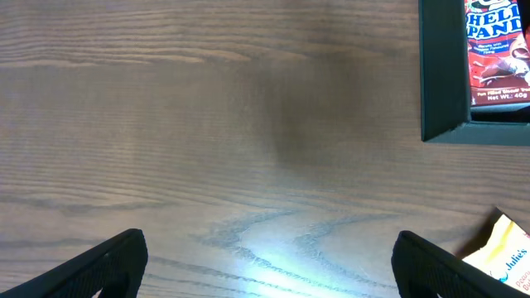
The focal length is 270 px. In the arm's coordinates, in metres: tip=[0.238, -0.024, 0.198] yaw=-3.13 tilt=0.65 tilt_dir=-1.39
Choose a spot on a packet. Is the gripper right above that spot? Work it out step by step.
Packet: at (501, 259)
Going straight down, the gripper lands at: (290, 214)
Gap right in the image ≈ 0.198 m
Gap up in the image ≈ -0.037 m
Image right, in the arm's axes = (cos(yaw), sin(yaw)) = (cos(-3.13), sin(-3.13)) = (-1.000, -0.012)
Image up, in the arm's axes = (-sin(yaw), cos(yaw)) = (0.012, -1.000)
Move = gap right × image right + gap up × image up = 0.198 × (-1.000, -0.012) + (-0.037) × (0.012, -1.000) = (-0.198, 0.035) m
Target = tip + move = (0.238, -0.024) + (-0.198, 0.035) = (0.040, 0.011) m
Length of the move = √((-0.198)² + 0.035²) = 0.201 m
Lined up (within 0.02 m)? 0.201 ≥ 0.02, so no
